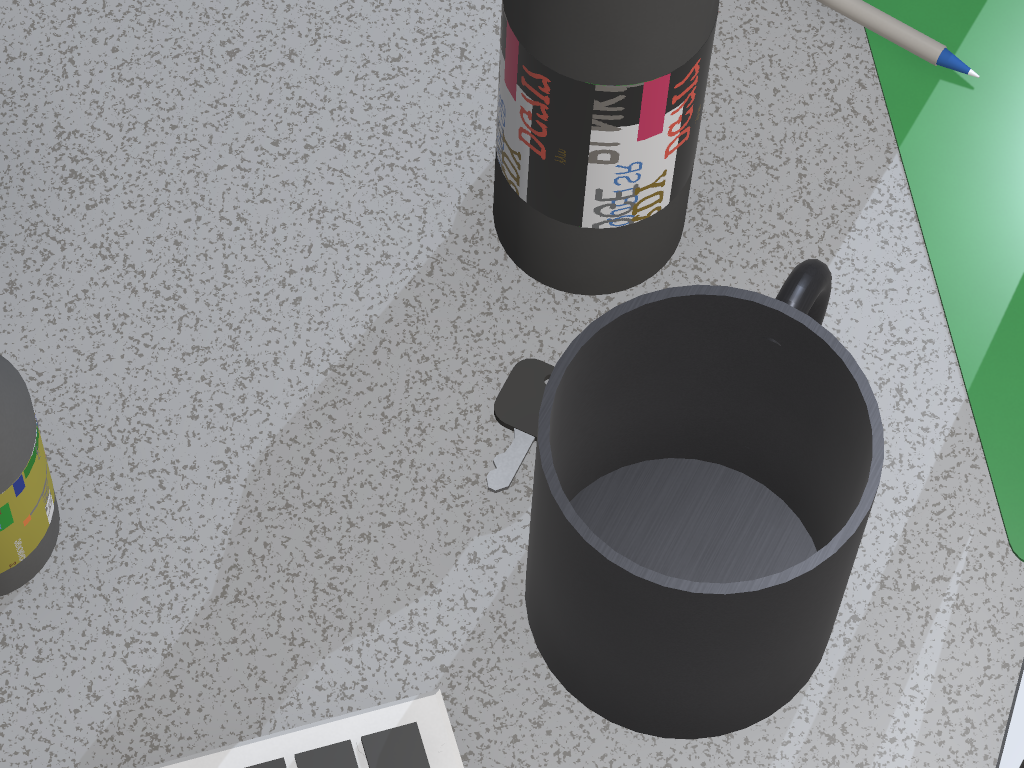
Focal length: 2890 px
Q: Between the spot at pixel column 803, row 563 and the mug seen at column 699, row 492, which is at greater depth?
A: Looks like the mug seen at column 699, row 492.
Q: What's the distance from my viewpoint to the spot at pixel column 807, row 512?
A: Around 840 mm.
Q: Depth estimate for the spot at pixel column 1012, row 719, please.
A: It's roughly 813 mm from the lens.
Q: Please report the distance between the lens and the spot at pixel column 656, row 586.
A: Somewhere near 732 mm.
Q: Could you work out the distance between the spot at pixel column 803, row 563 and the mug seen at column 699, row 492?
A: Estimated: 120 mm.
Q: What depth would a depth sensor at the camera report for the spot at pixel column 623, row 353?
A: It's 788 mm away.
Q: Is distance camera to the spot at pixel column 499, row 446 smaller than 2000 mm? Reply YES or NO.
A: YES
